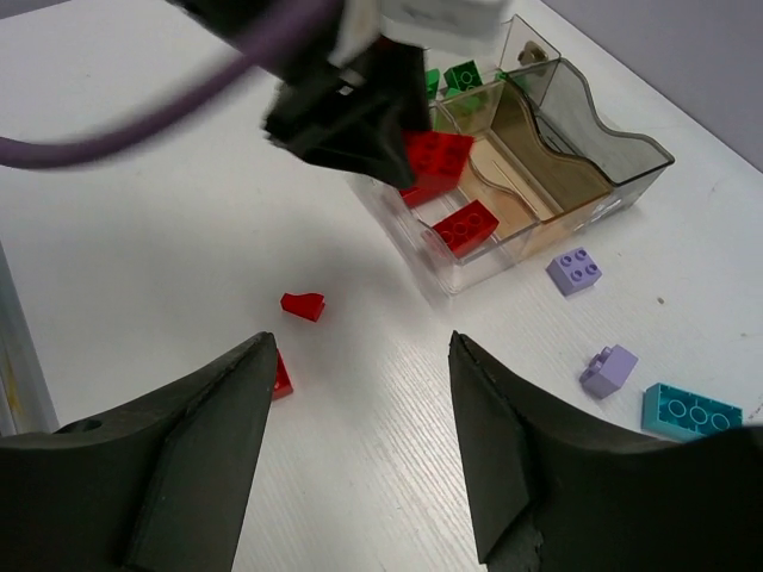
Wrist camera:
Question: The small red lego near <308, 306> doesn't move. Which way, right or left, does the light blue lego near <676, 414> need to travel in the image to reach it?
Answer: left

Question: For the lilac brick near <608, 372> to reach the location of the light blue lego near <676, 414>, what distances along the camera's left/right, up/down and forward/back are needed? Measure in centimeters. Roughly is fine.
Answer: right 5, then down 3, then forward 0

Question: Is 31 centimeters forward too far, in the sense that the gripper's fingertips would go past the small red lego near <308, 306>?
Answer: yes

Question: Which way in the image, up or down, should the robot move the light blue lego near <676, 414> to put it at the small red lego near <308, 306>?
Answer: up

